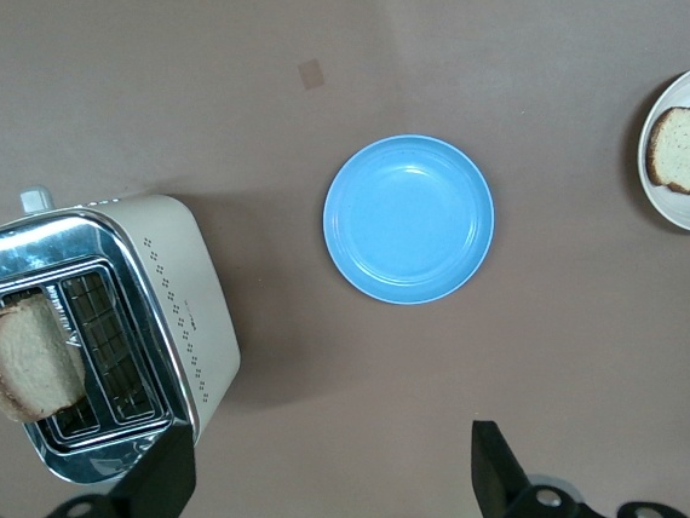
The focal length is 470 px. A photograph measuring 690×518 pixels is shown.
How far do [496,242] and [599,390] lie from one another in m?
0.250

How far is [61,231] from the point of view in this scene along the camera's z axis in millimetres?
390

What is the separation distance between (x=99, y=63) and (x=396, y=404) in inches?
21.43

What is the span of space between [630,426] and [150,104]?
735mm

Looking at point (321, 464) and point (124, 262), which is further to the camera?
point (321, 464)

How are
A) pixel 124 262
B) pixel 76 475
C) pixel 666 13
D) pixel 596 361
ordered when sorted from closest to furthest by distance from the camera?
pixel 124 262, pixel 76 475, pixel 666 13, pixel 596 361

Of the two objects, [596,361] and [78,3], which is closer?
[78,3]

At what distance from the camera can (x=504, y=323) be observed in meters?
0.590

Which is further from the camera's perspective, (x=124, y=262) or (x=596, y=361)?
(x=596, y=361)

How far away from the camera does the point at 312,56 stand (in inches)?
20.84

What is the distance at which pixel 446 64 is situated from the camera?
52.8 cm

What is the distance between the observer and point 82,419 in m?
0.434

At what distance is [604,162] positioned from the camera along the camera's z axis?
0.546m

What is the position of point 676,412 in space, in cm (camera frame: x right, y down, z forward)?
(44.7, 20.7, 61.0)

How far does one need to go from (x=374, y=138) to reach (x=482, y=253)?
0.610 ft

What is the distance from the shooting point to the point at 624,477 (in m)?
0.632

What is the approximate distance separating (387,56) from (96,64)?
0.330m

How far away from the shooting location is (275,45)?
52.8cm

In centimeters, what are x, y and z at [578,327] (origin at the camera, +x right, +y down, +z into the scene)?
(30.0, 8.8, 58.9)

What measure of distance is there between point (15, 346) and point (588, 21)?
25.65 inches

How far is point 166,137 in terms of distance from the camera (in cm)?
55.2

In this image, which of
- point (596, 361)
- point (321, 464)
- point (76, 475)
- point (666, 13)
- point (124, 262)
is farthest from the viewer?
point (321, 464)

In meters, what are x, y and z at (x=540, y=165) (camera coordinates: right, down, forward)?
(0.234, -0.112, 0.548)
